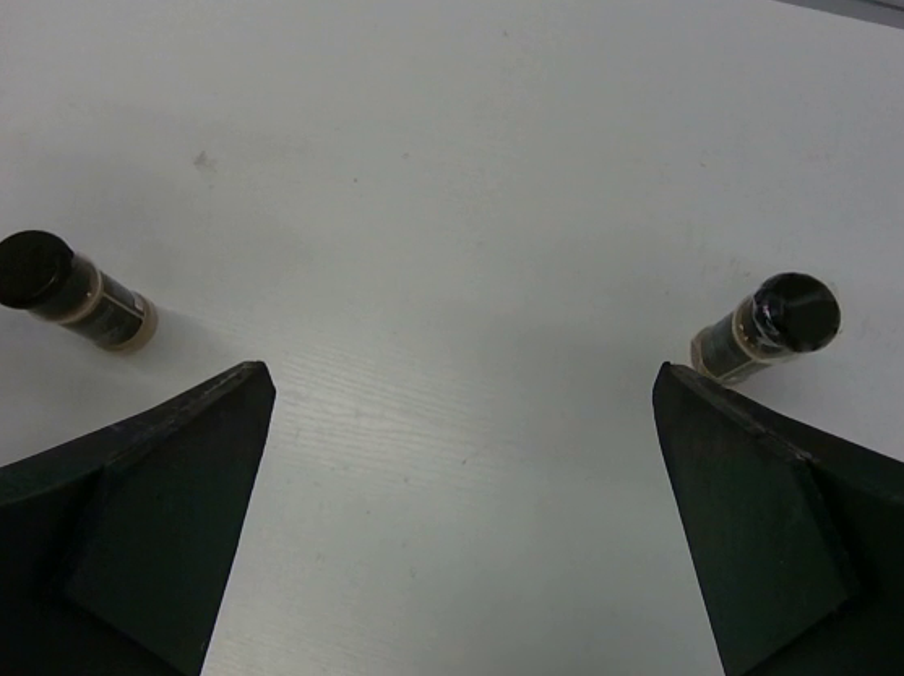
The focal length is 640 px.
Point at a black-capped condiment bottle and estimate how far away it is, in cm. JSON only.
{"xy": [786, 320], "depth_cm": 30.4}
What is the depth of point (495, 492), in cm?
37.6
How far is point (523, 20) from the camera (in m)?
0.489
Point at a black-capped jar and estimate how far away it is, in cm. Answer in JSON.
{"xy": [36, 276], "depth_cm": 30.5}
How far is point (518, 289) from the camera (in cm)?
41.8
